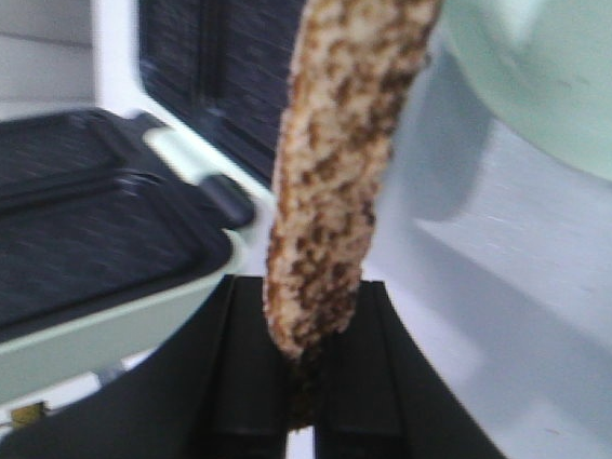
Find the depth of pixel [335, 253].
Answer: Pixel [335, 253] lies at roughly 0.082 meters from the camera.
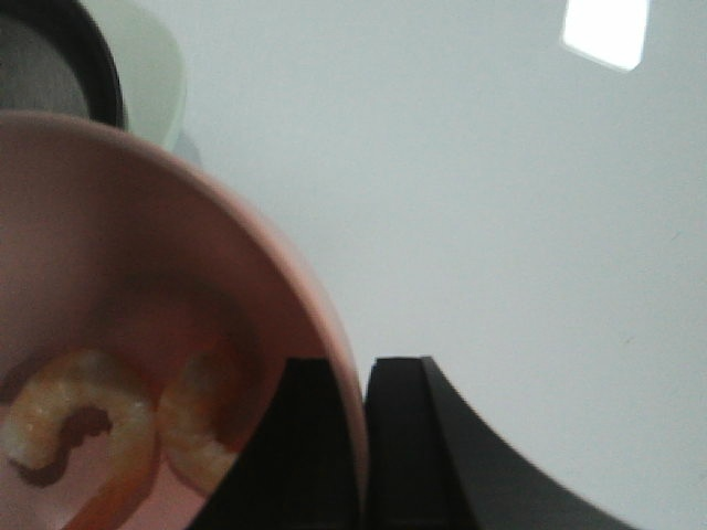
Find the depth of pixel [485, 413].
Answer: Pixel [485, 413] lies at roughly 0.346 meters from the camera.
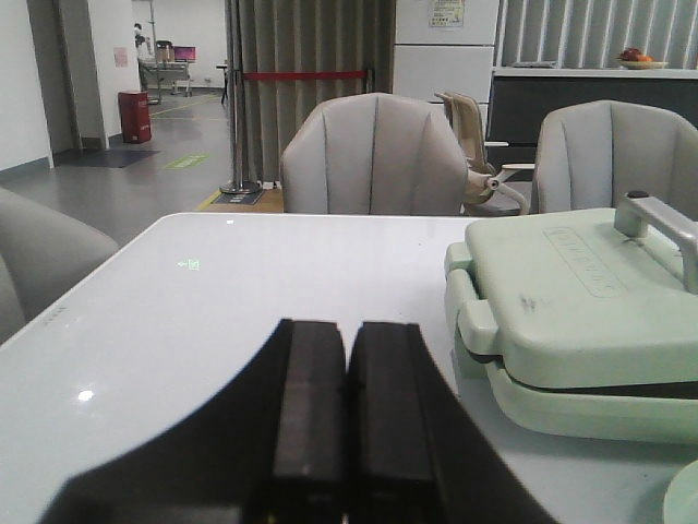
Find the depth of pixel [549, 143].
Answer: Pixel [549, 143] lies at roughly 1.299 meters from the camera.
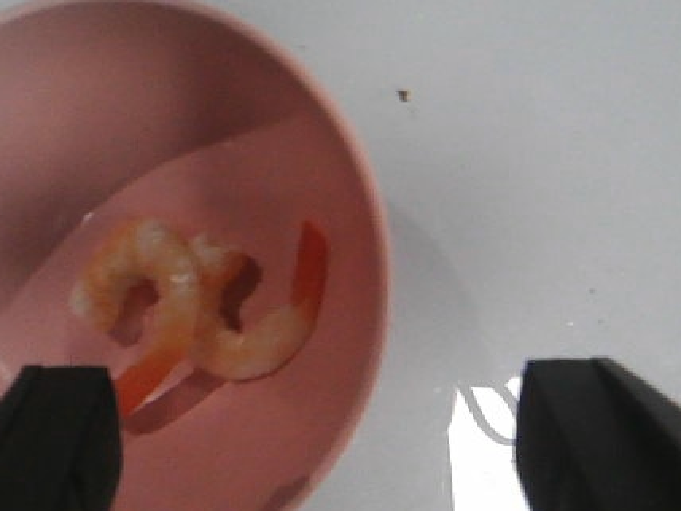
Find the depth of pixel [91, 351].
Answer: Pixel [91, 351] lies at roughly 0.229 meters from the camera.
